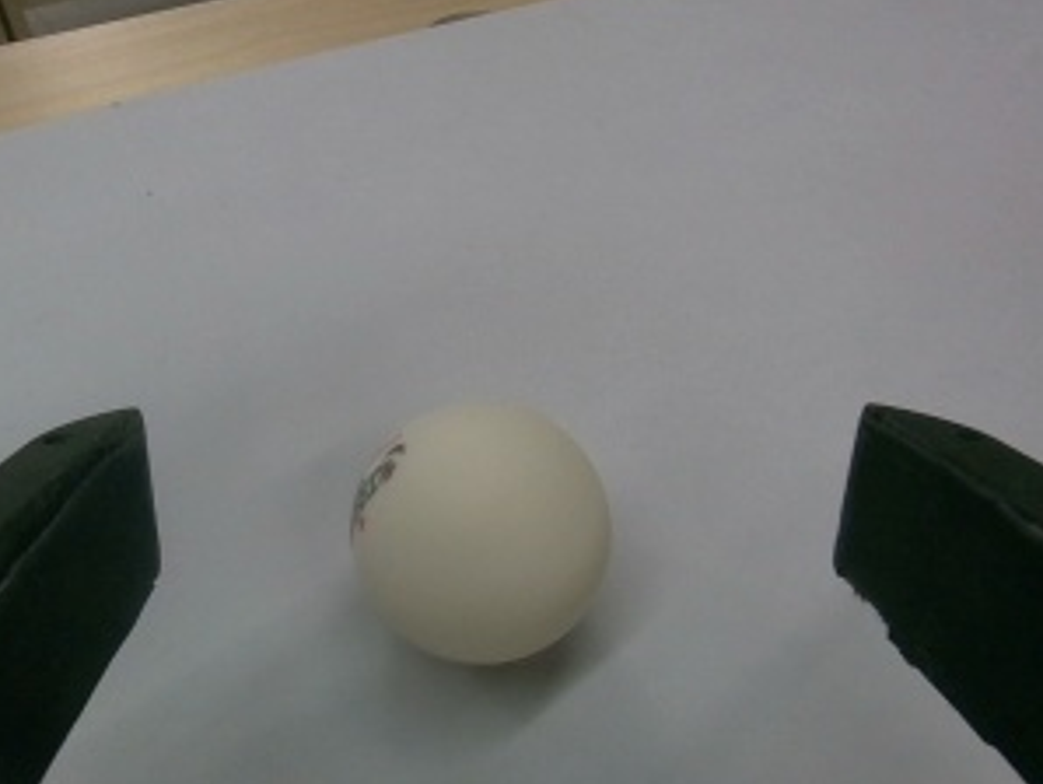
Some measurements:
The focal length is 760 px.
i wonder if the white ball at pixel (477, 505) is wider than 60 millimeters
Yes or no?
No.
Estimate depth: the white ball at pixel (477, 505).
4.1 inches.
